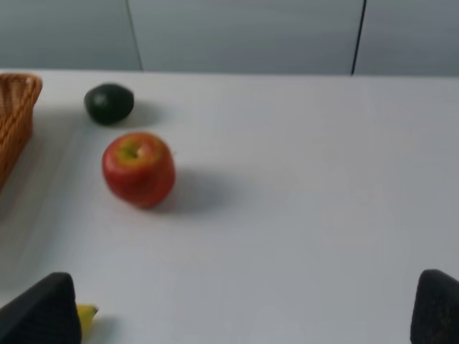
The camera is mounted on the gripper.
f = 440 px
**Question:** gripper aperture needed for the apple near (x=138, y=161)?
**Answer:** 7.2 centimeters

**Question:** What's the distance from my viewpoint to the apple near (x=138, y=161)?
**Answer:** 45.4 centimeters

